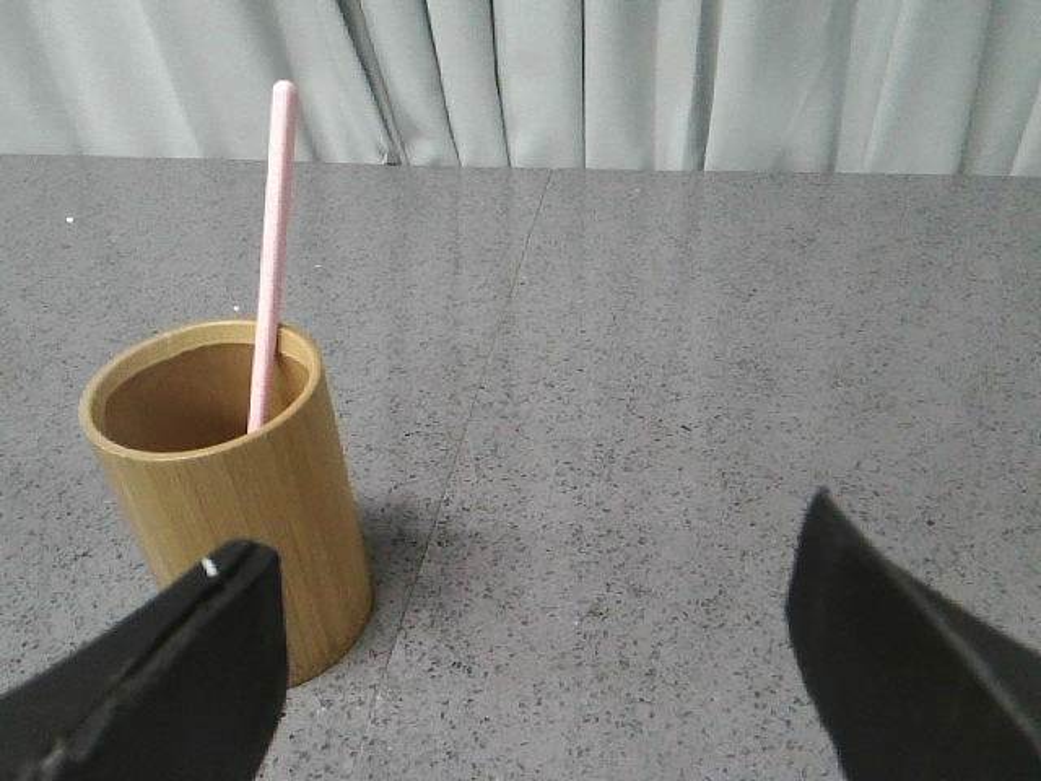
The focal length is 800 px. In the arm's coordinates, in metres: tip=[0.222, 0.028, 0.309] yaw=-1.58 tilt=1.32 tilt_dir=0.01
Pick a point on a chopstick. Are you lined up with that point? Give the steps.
Chopstick: pixel (270, 244)
Where the gripper would land, going straight down: below the image
Gap right in the image ~ -0.100 m
Gap up in the image ~ 0.199 m
Image right, in the arm's axes = (cos(yaw), sin(yaw)) = (cos(-1.58), sin(-1.58)) = (-0.009, -1.000)
Image up, in the arm's axes = (-sin(yaw), cos(yaw)) = (1.000, -0.009)
Move = gap right * image right + gap up * image up = -0.100 * (-0.009, -1.000) + 0.199 * (1.000, -0.009) = (0.200, 0.098) m
Target = tip + move = (0.222, 0.028) + (0.200, 0.098) = (0.422, 0.126) m
Length of the move = sqrt(0.200**2 + 0.098**2) = 0.223 m
Lined up (within 0.02 m)? 0.223 >= 0.02, so no
